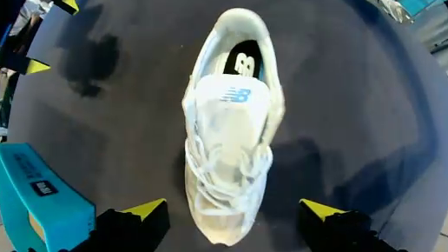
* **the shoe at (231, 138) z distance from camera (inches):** 6.8
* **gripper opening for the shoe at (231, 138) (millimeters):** 88
